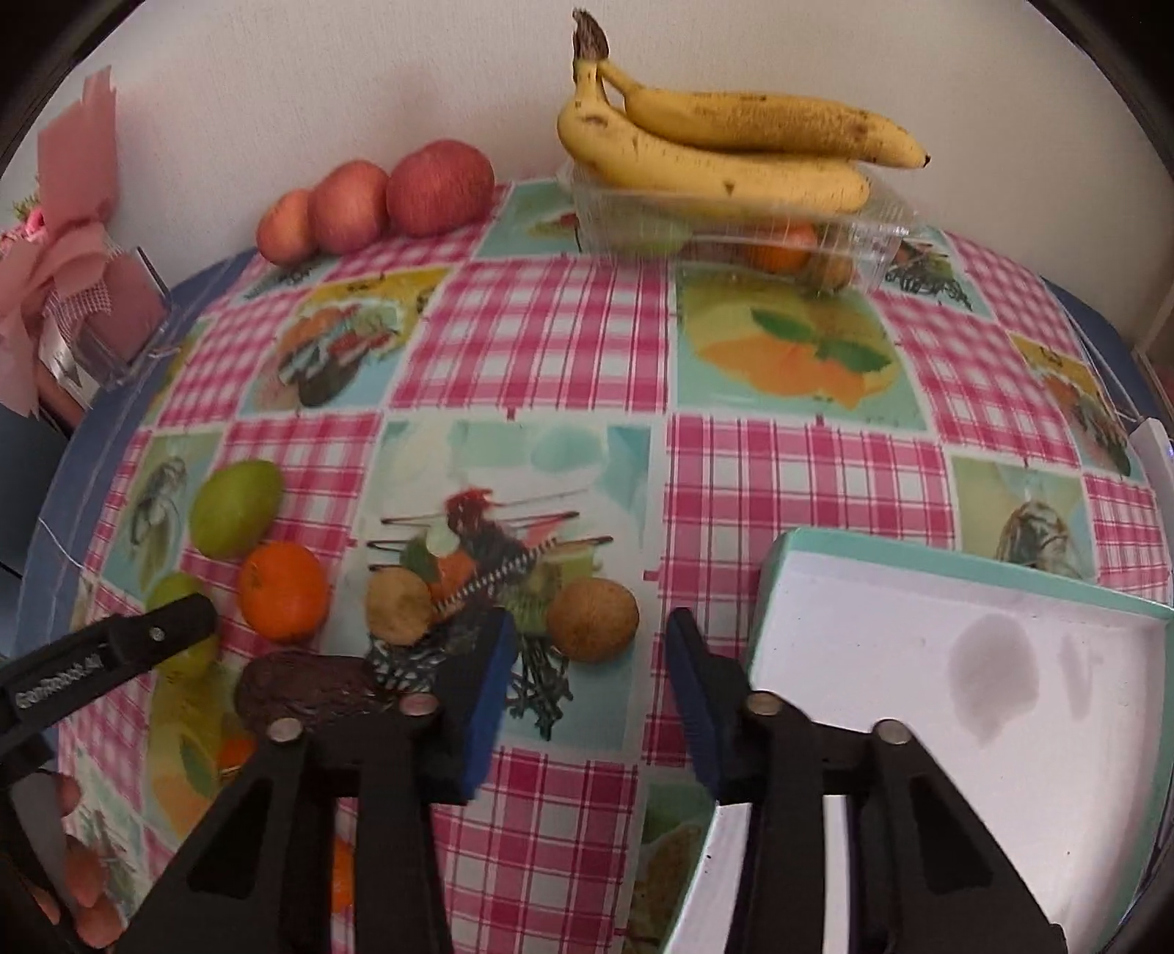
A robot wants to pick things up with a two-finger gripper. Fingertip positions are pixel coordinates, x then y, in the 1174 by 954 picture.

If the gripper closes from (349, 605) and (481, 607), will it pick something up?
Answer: Yes

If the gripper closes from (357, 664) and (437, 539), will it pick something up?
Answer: No

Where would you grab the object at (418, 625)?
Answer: [[374, 567], [446, 661]]

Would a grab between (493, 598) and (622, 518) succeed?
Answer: No

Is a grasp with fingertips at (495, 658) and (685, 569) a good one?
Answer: Yes

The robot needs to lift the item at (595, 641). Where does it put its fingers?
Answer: [[524, 661], [664, 583]]

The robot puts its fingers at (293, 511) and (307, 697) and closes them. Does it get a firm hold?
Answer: No

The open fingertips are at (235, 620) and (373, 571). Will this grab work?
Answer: Yes

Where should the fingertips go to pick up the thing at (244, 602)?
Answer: [[236, 640], [372, 555]]

